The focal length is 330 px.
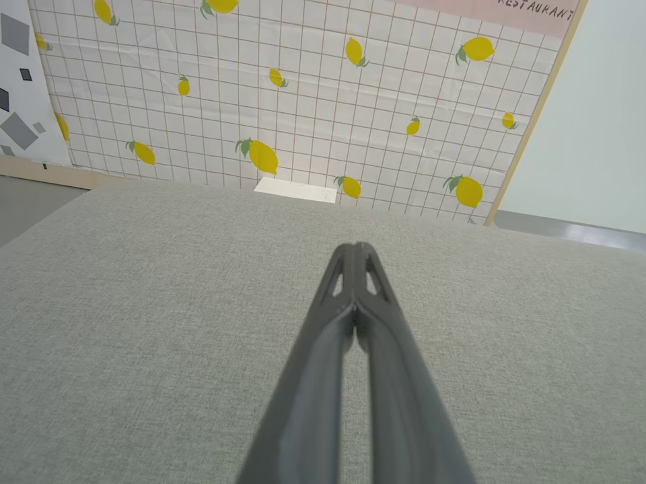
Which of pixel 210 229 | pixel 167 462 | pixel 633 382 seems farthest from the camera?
pixel 210 229

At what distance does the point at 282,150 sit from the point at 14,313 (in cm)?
71.5

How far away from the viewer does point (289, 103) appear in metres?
0.808

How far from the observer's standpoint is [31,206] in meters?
0.932

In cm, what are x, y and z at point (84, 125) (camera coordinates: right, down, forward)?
(-64.1, -31.5, 89.5)

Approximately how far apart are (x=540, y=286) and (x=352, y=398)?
9.30 inches

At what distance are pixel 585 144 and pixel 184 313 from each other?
117.1cm

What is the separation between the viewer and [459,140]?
81.2cm

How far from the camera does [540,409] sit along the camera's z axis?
21.1cm

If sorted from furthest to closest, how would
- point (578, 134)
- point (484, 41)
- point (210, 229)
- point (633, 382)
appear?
1. point (578, 134)
2. point (484, 41)
3. point (210, 229)
4. point (633, 382)

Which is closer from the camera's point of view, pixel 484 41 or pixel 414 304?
pixel 414 304

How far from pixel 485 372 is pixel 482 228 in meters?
0.235

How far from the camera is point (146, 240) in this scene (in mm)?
321

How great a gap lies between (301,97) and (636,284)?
72.9 centimetres

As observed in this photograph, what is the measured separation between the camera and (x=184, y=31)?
2.428 feet

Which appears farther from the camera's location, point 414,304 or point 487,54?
point 487,54

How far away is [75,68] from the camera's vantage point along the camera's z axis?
0.809 meters

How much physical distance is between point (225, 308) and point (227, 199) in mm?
184

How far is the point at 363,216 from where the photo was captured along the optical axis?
40.4 cm

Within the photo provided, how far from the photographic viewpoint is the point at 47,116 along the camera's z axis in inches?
34.87

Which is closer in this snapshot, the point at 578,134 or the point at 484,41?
the point at 484,41

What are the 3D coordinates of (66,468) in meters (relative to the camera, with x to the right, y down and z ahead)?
(-0.127, 0.113, 0.167)

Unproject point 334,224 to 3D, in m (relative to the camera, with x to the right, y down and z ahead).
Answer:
(0.012, -0.021, 0.380)
